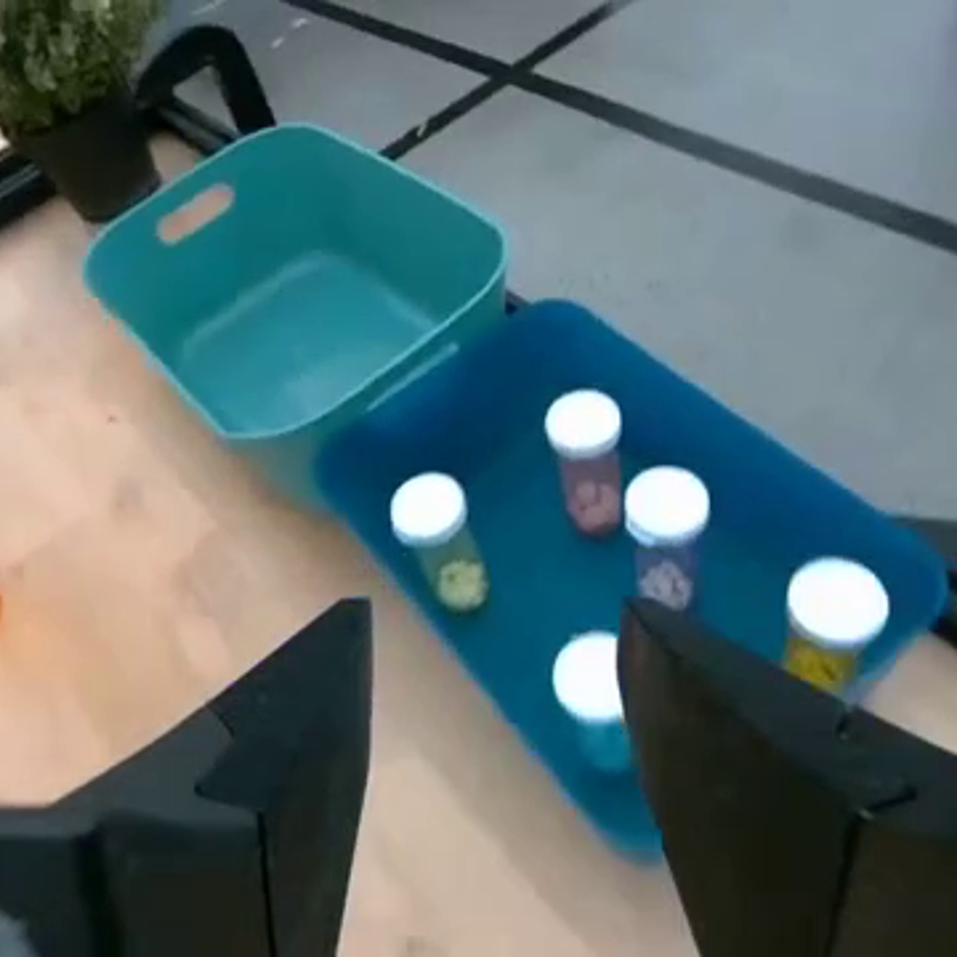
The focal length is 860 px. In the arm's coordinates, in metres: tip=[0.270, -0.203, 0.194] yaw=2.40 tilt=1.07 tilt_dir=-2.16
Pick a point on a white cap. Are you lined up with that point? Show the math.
White cap: at (663, 493)
Where the gripper would land if it went straight down: (616, 954)
Error right in the picture: about 0.037 m
Error up in the picture: about 0.119 m
Picture right, in the arm's axes = (cos(yaw), sin(yaw)) = (cos(2.40), sin(2.40)) = (-0.737, 0.675)
Picture up, in the arm's axes = (-sin(yaw), cos(yaw)) = (-0.675, -0.737)
Move = error right * picture right + error up * picture up = 0.037 * (-0.737, 0.675) + 0.119 * (-0.675, -0.737) = (-0.108, -0.063) m
Goal = tip + move = (0.270, -0.203) + (-0.108, -0.063) = (0.162, -0.266) m
Length of the move = sqrt((-0.108)^2 + (-0.063)^2) = 0.125 m
Lined up (within 0.02 m)? 0.125 >= 0.02, so no
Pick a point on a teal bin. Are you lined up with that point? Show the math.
Teal bin: at (296, 277)
Where the gripper would land if it went straight down: (616, 954)
Error right in the picture: about -0.130 m
Error up in the picture: about 0.353 m
Picture right, in the arm's axes = (cos(yaw), sin(yaw)) = (cos(2.40), sin(2.40)) = (-0.737, 0.675)
Picture up, in the arm's axes = (-sin(yaw), cos(yaw)) = (-0.675, -0.737)
Move = error right * picture right + error up * picture up = -0.130 * (-0.737, 0.675) + 0.353 * (-0.675, -0.737) = (-0.142, -0.348) m
Goal = tip + move = (0.270, -0.203) + (-0.142, -0.348) = (0.128, -0.551) m
Length of the move = sqrt((-0.142)^2 + (-0.348)^2) = 0.376 m
Lined up (within 0.02 m)? 0.376 >= 0.02, so no
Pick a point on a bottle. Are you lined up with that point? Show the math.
Bottle: at (426, 506)
Where the gripper would land if it went straight down: (616, 954)
Error right in the picture: about -0.041 m
Error up in the picture: about 0.131 m
Picture right, in the arm's axes = (cos(yaw), sin(yaw)) = (cos(2.40), sin(2.40)) = (-0.737, 0.675)
Picture up, in the arm's axes = (-sin(yaw), cos(yaw)) = (-0.675, -0.737)
Move = error right * picture right + error up * picture up = -0.041 * (-0.737, 0.675) + 0.131 * (-0.675, -0.737) = (-0.058, -0.124) m
Goal = tip + move = (0.270, -0.203) + (-0.058, -0.124) = (0.212, -0.327) m
Length of the move = sqrt((-0.058)^2 + (-0.124)^2) = 0.137 m
Lined up (within 0.02 m)? 0.137 >= 0.02, so no
